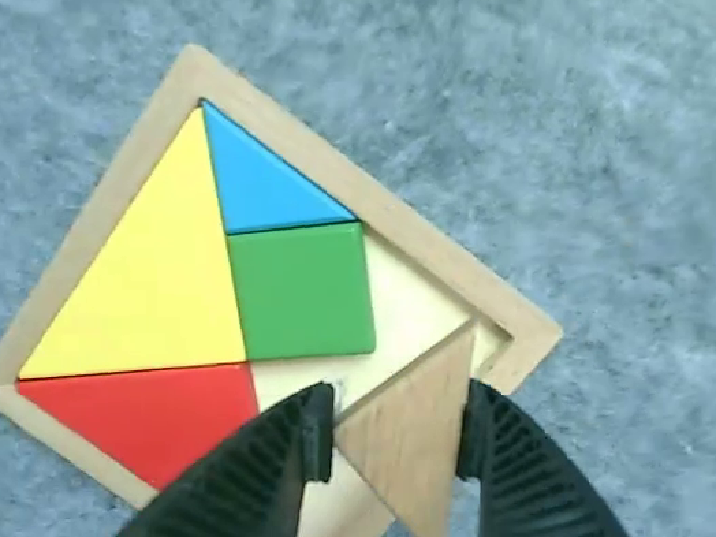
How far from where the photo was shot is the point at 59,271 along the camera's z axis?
0.576 ft

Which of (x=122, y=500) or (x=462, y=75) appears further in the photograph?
(x=122, y=500)

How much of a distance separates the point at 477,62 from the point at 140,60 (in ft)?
0.290

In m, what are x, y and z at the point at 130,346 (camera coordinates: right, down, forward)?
(-0.064, 0.022, 0.176)

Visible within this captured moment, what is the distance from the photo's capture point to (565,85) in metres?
0.154

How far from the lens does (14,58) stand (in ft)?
0.566

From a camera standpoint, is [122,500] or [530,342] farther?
[122,500]

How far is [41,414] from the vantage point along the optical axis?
184 millimetres

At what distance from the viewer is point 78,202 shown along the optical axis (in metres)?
0.179

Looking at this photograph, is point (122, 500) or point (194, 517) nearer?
point (194, 517)

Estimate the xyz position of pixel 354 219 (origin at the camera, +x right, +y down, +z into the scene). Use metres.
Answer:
(-0.001, -0.013, 0.161)

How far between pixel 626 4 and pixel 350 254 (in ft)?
0.299

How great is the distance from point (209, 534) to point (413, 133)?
0.110 meters

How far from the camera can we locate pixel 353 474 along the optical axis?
18.0 centimetres

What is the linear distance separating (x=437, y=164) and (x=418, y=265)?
27 millimetres

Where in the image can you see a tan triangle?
(411,455)

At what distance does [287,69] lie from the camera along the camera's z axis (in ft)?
0.532

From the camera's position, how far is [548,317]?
0.161m
